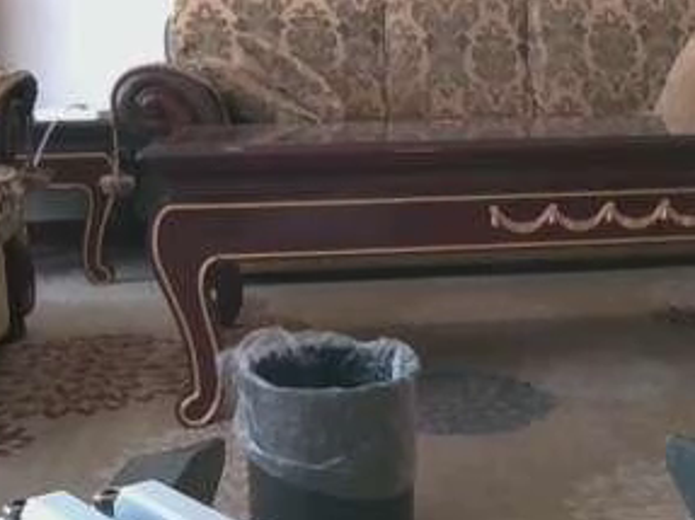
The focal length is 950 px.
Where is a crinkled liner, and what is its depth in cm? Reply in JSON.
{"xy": [323, 400], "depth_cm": 106.8}
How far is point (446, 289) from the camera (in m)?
2.684
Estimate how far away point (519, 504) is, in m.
1.340
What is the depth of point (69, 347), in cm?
215.2
